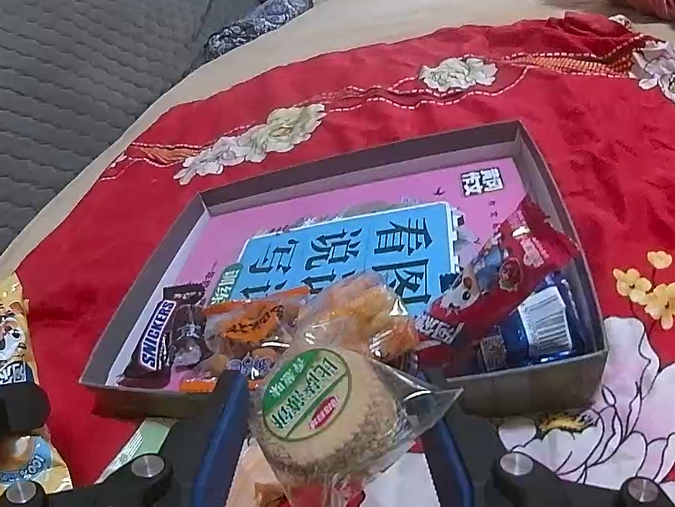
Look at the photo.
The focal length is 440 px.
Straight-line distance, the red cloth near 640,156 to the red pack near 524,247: 21 cm.
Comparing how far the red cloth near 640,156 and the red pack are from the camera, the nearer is the red pack.
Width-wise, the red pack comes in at 3 cm.
